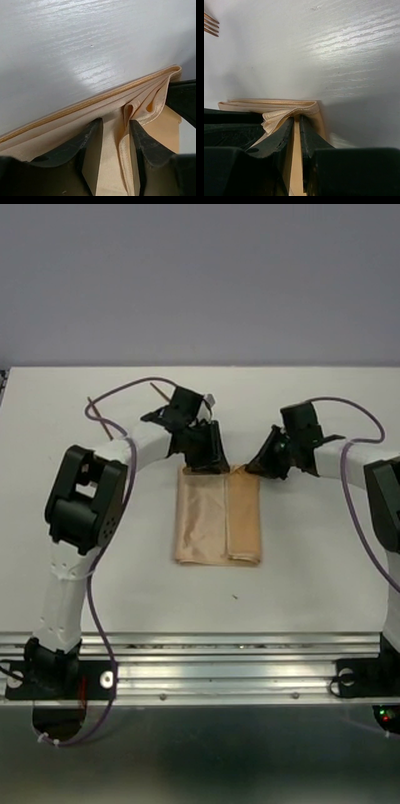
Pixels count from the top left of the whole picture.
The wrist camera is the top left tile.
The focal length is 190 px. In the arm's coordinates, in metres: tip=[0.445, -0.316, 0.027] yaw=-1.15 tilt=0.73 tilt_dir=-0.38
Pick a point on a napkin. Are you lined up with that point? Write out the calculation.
Napkin: at (54, 130)
Spot straight below the gripper: (109, 117)
Gap right in the picture ≈ -0.045 m
Gap up in the picture ≈ 0.003 m
Picture right, in the arm's axes = (cos(yaw), sin(yaw)) = (cos(-1.15), sin(-1.15)) = (0.408, -0.913)
Picture up, in the arm's axes = (-sin(yaw), cos(yaw)) = (0.913, 0.408)
Move = gap right × picture right + gap up × picture up = -0.045 × (0.408, -0.913) + 0.003 × (0.913, 0.408) = (-0.016, 0.042) m
New position = tip + move = (0.445, -0.316) + (-0.016, 0.042) = (0.429, -0.274) m
Length of the move = √((-0.016)² + 0.042²) = 0.045 m
Lined up (within 0.02 m)? 0.045 ≥ 0.02, so no
